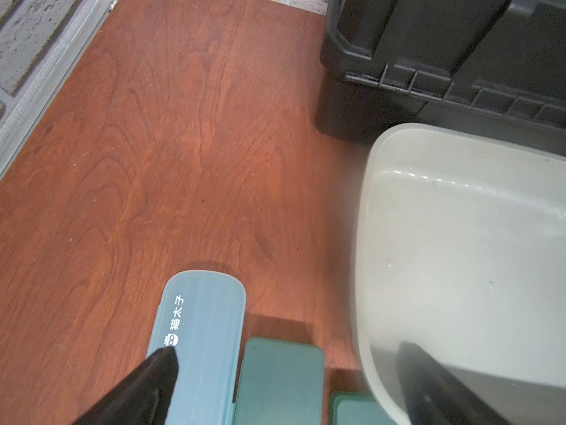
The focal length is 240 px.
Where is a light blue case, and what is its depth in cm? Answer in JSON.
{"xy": [203, 297], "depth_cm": 21.4}
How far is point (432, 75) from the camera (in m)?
0.199
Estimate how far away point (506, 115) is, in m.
0.213
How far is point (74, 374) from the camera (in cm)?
20.1
